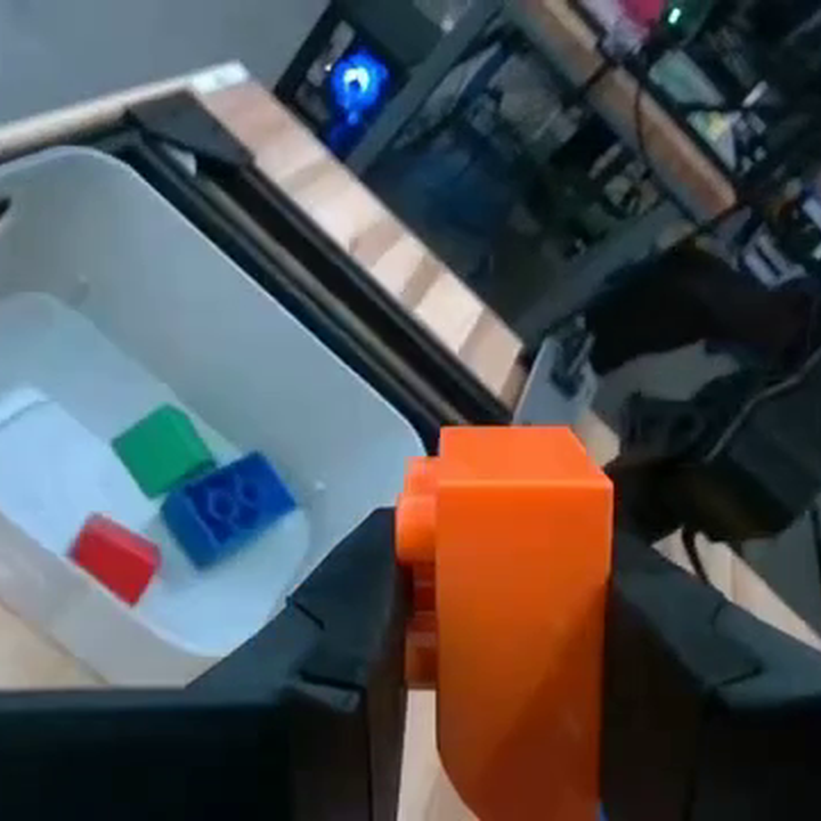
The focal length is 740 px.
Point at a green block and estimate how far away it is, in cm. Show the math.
Position in the image: (163, 452)
Endpoints: (129, 471), (196, 431)
Size in the image = √((196 − 129)² + (471 − 431)²) = 78 px
Real size ≈ 3.2 cm
Distance from the camera = focal length × real size ÷ size in the image = 740 × 3.2 ÷ 78 = 30.4 cm
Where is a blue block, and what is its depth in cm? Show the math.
Position in the image: (229, 502)
Endpoints: (175, 538), (276, 476)
Size in the image = √((276 − 175)² + (538 − 476)²) = 119 px
Real size ≈ 5.0 cm
Distance from the camera = focal length × real size ÷ size in the image = 740 × 5.0 ÷ 119 = 31.1 cm
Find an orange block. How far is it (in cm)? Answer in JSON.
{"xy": [502, 514], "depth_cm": 7.8}
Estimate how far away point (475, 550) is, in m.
0.079
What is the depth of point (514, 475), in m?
0.081
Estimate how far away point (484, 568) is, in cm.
7.9
